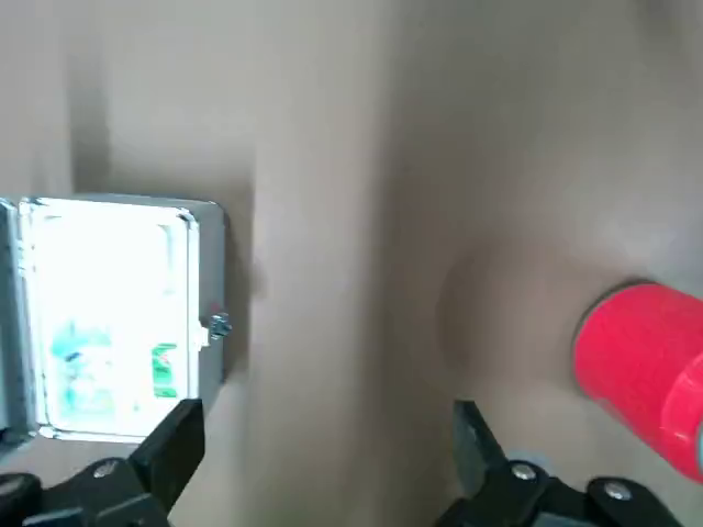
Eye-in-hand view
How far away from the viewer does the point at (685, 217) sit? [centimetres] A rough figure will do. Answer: 55 centimetres
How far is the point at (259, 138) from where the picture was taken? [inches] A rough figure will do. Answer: 20 inches
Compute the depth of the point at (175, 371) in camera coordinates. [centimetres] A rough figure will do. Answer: 46 centimetres
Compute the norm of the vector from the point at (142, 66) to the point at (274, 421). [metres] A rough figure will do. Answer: 0.47 metres
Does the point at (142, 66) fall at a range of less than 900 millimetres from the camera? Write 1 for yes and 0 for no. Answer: 1
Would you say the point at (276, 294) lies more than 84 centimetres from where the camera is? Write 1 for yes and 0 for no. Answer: 0
